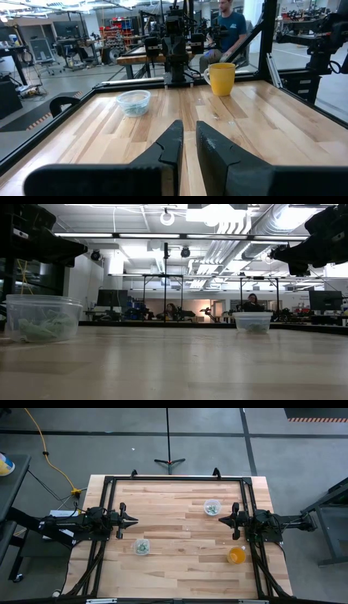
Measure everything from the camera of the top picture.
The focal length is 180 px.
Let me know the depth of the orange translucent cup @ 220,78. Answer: The depth is 585 millimetres.
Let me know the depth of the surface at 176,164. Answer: The depth is 61 millimetres.
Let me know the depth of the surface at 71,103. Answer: The depth is 619 millimetres.
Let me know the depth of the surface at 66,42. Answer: The depth is 4518 millimetres.
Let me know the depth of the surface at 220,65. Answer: The depth is 619 millimetres.
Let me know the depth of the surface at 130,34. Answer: The depth is 4395 millimetres.
